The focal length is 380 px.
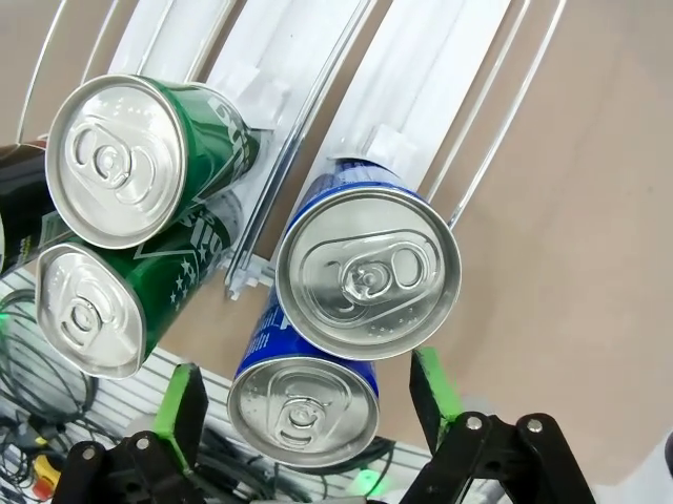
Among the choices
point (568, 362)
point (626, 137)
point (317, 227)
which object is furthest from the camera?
point (568, 362)

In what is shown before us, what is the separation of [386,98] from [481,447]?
189 mm

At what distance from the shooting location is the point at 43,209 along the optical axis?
122 mm

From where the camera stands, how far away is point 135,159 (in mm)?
91

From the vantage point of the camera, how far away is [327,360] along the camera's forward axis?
0.112 metres

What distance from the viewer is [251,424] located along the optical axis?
12.2 cm

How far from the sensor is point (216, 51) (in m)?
0.200

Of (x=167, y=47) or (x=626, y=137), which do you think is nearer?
(x=167, y=47)

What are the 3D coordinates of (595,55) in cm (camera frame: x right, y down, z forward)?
(18.6, -14.7, 19.9)

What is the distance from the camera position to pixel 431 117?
211 mm

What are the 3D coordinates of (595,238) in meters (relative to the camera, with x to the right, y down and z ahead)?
(0.198, -0.016, 0.244)

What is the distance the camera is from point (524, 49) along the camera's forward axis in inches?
7.94

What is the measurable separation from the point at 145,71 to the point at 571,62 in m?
0.284

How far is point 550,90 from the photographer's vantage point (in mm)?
210

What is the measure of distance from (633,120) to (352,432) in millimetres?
290

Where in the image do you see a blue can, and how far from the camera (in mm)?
[303, 413], 118 mm

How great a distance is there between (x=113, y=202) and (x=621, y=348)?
390mm

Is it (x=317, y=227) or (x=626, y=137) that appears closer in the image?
(x=317, y=227)
